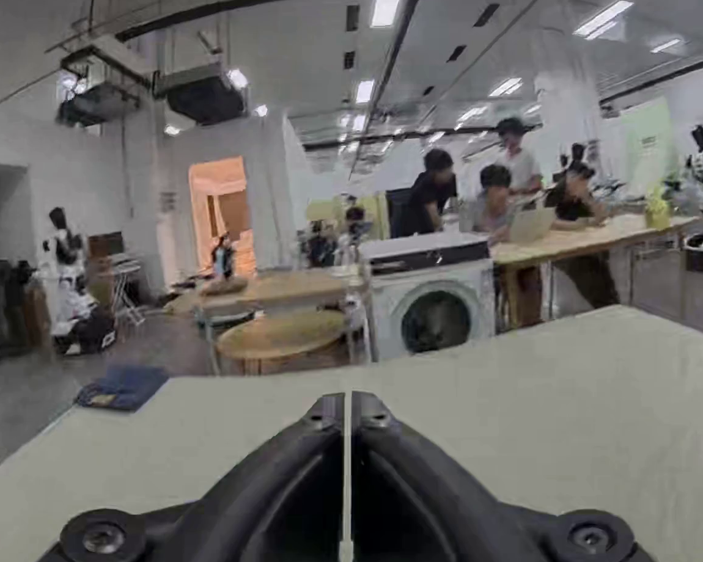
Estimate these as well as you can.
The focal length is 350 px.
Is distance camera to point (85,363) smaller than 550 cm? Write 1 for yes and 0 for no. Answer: 1
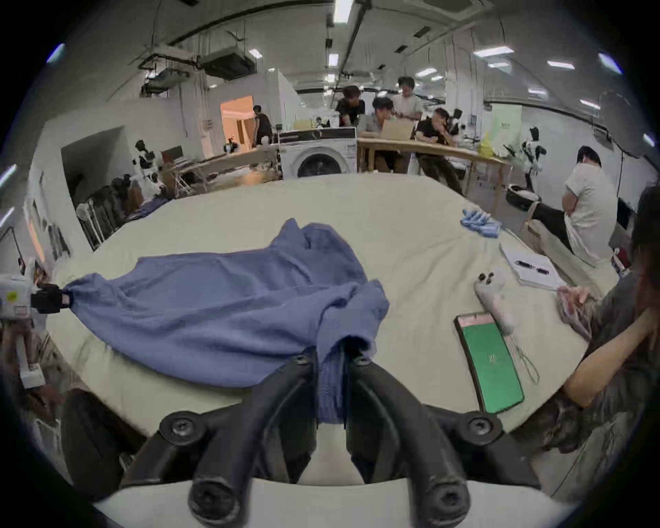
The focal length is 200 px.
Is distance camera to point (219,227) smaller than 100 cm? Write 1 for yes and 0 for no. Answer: 1
